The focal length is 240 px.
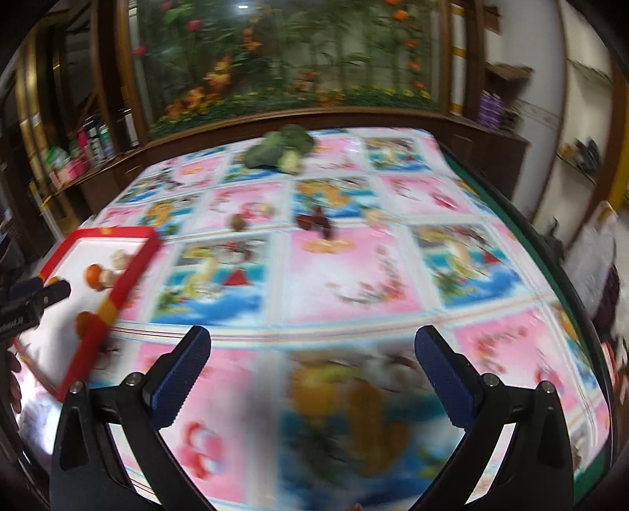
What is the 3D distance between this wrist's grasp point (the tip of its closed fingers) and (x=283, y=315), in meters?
0.073

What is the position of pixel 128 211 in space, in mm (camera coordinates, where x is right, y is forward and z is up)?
(-369, 380, 97)

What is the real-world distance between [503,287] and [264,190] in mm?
349

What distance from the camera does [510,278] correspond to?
0.199 m

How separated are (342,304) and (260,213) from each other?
7.01 inches

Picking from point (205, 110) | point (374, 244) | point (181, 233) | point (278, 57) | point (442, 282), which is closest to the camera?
point (442, 282)

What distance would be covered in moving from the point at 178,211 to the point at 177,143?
1.050 metres

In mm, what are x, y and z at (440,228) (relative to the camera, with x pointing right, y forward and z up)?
(158, 267, 38)

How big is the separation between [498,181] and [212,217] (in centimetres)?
149.8

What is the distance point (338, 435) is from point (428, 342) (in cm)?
9.1

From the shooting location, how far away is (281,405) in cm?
14.2

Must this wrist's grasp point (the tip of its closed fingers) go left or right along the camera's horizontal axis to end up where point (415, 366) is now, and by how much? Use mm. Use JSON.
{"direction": "right", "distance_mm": 75}

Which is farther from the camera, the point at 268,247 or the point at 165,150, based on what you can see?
the point at 165,150

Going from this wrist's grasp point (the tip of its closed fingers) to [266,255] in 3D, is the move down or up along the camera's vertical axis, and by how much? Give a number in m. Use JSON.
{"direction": "up", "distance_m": 0.040}

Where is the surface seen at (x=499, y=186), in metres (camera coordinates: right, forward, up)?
(1.120, 1.080, 0.434)

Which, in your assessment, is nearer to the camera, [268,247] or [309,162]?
[268,247]

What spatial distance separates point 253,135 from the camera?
3.573 ft

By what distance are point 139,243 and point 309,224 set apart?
0.803ft

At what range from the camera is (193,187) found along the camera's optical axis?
0.408 m

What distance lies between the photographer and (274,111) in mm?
1048

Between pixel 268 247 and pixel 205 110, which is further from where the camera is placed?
pixel 205 110

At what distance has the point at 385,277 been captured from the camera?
0.719 feet

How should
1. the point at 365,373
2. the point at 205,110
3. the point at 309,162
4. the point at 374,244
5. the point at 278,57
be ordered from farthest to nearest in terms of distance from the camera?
the point at 205,110
the point at 278,57
the point at 309,162
the point at 374,244
the point at 365,373

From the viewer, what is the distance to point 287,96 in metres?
1.024

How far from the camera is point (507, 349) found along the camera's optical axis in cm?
14.5

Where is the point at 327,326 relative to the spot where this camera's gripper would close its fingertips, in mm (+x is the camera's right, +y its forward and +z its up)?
(11, 58, -16)

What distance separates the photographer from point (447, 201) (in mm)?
312
